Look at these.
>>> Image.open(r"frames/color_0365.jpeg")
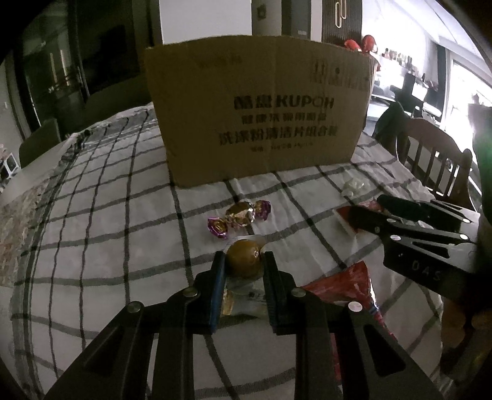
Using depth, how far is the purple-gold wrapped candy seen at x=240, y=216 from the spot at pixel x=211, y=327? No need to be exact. 106 mm
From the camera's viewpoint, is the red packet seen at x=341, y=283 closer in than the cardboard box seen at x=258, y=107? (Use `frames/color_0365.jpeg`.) yes
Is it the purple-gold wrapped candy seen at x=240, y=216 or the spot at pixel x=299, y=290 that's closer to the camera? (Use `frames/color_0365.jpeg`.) the spot at pixel x=299, y=290
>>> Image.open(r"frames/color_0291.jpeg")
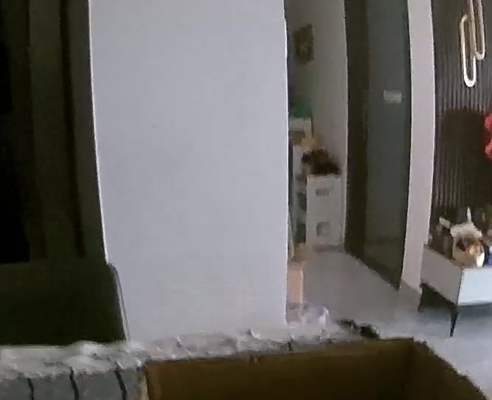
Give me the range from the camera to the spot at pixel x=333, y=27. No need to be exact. 3654 mm
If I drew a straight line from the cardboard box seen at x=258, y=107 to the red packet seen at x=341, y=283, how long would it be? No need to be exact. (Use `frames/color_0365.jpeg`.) 154 mm
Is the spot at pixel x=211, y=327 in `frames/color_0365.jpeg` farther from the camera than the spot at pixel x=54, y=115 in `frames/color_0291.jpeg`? no
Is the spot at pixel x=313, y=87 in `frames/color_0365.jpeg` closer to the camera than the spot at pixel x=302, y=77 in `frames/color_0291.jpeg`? yes
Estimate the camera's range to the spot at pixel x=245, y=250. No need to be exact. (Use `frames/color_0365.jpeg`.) 113 mm
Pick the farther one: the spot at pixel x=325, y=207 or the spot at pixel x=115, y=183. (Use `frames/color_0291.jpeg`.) the spot at pixel x=325, y=207
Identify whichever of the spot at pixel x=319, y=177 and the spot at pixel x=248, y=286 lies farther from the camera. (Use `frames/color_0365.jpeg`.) the spot at pixel x=319, y=177
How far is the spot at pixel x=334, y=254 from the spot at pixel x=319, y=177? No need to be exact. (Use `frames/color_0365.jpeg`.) 102 mm
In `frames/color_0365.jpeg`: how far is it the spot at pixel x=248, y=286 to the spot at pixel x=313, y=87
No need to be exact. 175 mm
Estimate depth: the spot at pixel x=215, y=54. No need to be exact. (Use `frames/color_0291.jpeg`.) 1362 mm
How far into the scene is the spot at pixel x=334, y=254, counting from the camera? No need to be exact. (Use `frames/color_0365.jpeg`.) 146 mm
